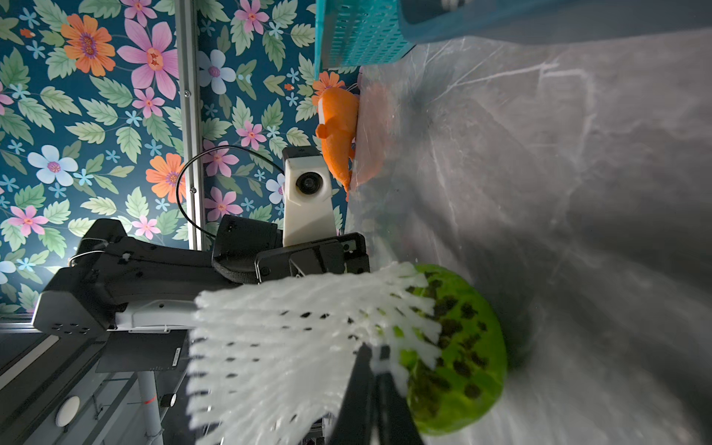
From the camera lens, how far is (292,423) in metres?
0.100

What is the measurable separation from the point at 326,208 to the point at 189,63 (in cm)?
57.6

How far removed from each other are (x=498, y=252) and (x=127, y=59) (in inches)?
31.67

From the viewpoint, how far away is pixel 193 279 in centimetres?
29.4

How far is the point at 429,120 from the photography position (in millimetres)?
234

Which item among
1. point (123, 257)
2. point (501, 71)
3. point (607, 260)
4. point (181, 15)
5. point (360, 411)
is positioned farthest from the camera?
point (181, 15)

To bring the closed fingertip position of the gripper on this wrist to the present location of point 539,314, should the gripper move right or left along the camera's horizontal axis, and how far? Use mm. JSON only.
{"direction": "right", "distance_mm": 78}

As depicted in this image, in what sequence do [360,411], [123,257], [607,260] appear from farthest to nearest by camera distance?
[123,257] > [607,260] > [360,411]

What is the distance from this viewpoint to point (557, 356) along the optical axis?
0.104 meters

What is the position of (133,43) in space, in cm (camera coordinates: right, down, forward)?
(-51.0, -35.2, 54.0)

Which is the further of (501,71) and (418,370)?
(501,71)

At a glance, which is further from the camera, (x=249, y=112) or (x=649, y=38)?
(x=249, y=112)

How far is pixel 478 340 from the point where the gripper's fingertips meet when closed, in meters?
0.049

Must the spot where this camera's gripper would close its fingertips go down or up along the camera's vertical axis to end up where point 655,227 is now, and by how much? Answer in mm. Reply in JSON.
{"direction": "up", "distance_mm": 47}

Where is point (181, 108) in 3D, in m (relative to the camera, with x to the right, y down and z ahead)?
(-0.427, -0.233, 0.568)

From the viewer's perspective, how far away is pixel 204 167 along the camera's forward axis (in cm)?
65.4

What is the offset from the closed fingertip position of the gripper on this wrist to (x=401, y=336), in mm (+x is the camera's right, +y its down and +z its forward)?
(13, -5, 6)

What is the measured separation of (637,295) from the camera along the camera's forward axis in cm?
8.1

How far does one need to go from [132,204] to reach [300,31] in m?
0.594

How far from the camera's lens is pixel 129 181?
2.038 feet

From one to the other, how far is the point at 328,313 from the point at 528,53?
6.18 inches

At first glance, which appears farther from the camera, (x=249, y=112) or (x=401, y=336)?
(x=249, y=112)

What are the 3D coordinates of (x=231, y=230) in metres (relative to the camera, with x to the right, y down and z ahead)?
(-0.153, 0.014, 0.278)

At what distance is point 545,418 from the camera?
0.108 meters

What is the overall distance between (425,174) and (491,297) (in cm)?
12.3

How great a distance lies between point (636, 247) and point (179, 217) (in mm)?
847

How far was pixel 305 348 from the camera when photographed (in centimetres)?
10.5
